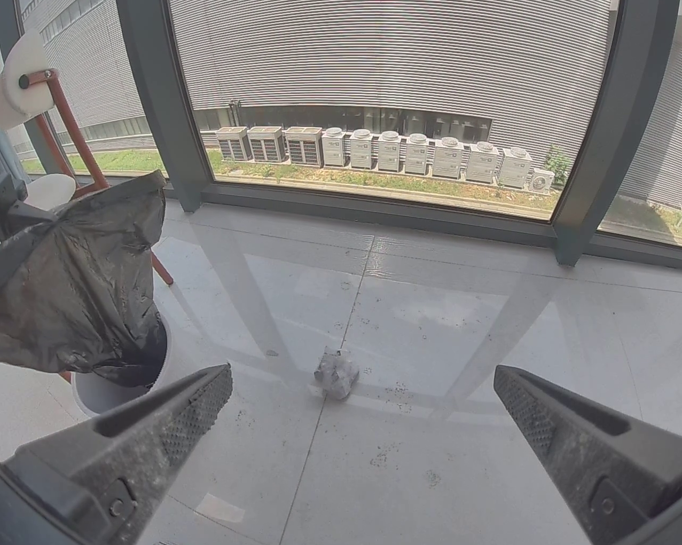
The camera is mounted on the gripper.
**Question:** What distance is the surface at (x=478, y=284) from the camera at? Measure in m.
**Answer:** Around 0.756 metres.

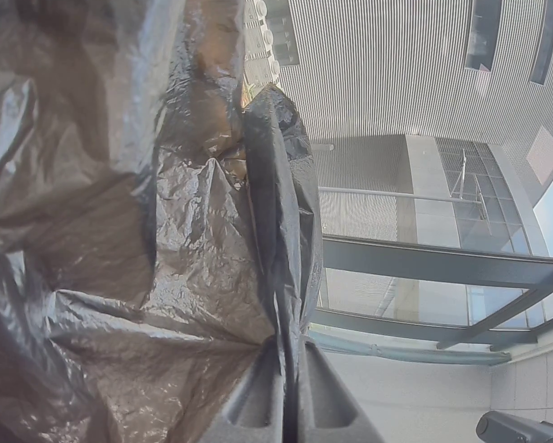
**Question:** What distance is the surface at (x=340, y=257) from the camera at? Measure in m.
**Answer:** Around 1.227 metres.

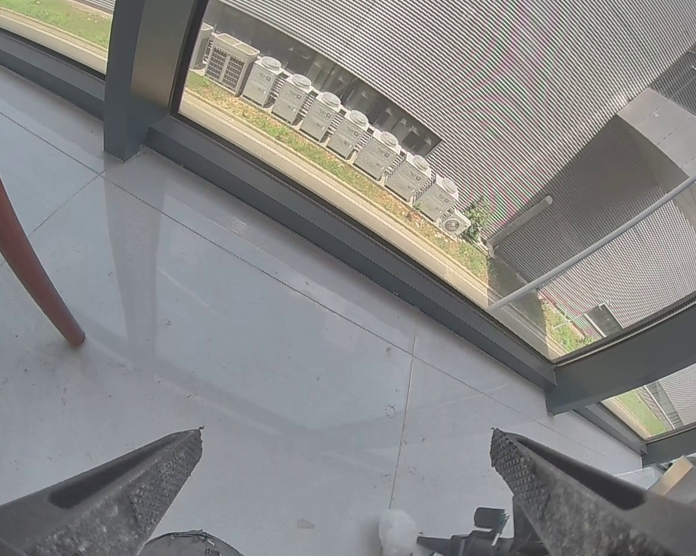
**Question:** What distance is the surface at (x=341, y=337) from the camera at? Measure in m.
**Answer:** Around 0.620 metres.

